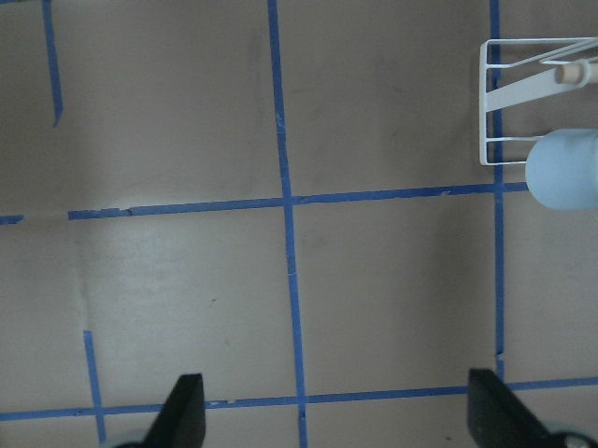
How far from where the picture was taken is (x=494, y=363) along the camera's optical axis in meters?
0.516

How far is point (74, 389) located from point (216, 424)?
0.578 feet

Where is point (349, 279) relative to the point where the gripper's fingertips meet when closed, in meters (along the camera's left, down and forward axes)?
(-0.045, 0.007, 0.343)

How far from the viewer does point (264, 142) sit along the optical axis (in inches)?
19.03

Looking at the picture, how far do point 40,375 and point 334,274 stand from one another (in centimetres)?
37.3

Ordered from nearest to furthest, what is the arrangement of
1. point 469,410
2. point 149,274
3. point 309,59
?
point 469,410 → point 309,59 → point 149,274

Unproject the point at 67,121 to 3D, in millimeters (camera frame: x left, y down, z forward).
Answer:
(259, -114, 481)

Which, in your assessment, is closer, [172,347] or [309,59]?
[309,59]

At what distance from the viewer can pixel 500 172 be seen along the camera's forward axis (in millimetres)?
486

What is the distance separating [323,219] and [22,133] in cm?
35.0

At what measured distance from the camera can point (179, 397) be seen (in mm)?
128

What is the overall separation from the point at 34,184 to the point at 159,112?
16.6cm

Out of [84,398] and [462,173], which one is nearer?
[462,173]

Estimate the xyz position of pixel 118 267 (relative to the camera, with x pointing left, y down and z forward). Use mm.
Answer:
(211, 50, 503)

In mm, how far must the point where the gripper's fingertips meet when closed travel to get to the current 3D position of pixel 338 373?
380

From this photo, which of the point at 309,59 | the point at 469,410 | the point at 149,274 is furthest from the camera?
the point at 149,274

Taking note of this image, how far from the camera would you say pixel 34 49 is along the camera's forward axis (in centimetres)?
47.1

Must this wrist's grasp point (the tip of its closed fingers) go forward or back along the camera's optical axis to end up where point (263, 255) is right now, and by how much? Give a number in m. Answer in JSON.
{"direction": "forward", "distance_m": 0.340}

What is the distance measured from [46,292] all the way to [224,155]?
265 millimetres

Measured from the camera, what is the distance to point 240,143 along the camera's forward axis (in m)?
0.483

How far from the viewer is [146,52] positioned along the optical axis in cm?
47.1

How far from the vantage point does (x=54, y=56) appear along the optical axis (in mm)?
472

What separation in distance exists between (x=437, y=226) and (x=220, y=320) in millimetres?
274

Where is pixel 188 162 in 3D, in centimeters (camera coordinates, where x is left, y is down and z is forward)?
(12.6, -6.9, 48.7)

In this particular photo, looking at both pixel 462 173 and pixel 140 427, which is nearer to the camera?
pixel 462 173

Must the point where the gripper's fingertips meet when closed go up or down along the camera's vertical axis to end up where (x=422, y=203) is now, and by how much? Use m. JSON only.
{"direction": "up", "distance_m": 0.082}

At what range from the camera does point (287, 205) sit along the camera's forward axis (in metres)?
0.492
